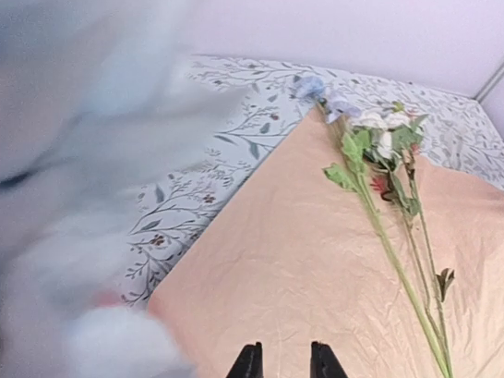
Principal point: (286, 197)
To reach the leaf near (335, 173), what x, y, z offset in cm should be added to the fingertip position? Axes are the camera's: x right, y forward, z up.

[7.8, 40.1, 9.0]

